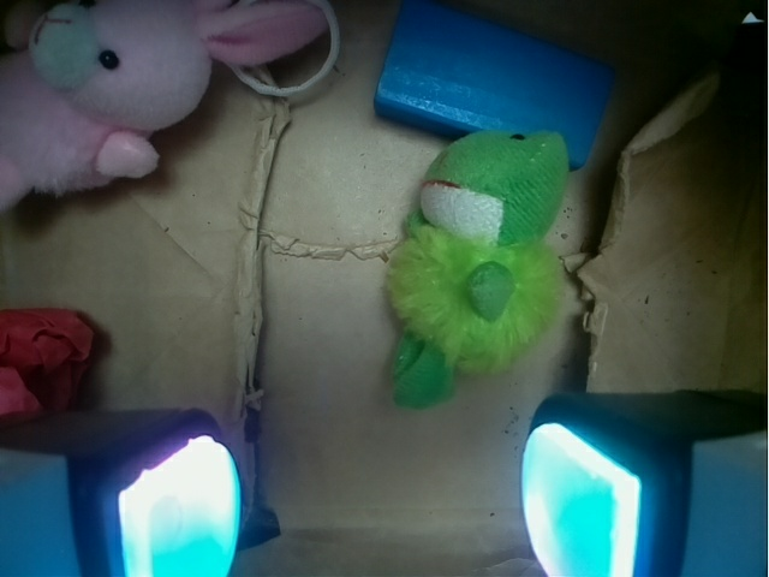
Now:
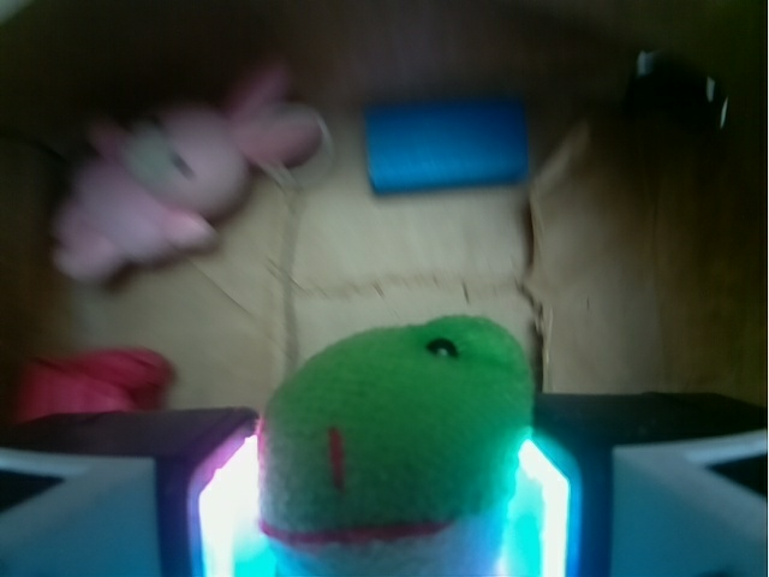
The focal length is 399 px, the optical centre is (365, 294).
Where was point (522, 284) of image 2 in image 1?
[575, 270]
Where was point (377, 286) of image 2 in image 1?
[382, 250]
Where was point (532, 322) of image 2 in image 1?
[578, 317]
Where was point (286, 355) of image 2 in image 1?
[254, 332]
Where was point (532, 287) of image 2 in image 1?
[587, 276]
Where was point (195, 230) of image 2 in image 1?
[131, 154]
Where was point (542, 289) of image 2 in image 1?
[596, 277]
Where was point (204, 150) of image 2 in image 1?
[141, 32]
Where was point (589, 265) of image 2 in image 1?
[658, 252]
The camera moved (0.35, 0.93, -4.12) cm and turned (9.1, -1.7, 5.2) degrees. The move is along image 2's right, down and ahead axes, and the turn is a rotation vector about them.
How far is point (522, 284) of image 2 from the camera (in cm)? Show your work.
In image 1: (575, 270)
Lens distortion: small
Corrected for the turn = (575, 270) rotated by (-9.1, 1.7, -5.2) degrees = (590, 314)
Shift in x = 590 − 522 = 68 px
Pixels from centre = 590 − 365 = 225 px
Depth = (focal length × move right − pixels from centre × move ahead) ÷ shift = (399 × 0.35 − 225 × (-4.12)) ÷ 68 = (139.65 − (-927)) ÷ 68 = 1066.65 ÷ 68 = 15.7 cm
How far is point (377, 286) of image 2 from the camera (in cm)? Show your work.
In image 1: (382, 250)
Lens distortion: small
Corrected for the turn = (382, 250) rotated by (-9.1, 1.7, -5.2) degrees = (393, 312)
Shift in y = 312 − 286 = 26 px
Pixels from centre = 312 − 294 = 18 px
Depth = (focal length × move down − pixels from centre × move ahead) ÷ shift = (399 × 0.93 − 18 × (-4.12)) ÷ 26 = (371.07 − (-74.16)) ÷ 26 = 445.23 ÷ 26 = 17.1 cm
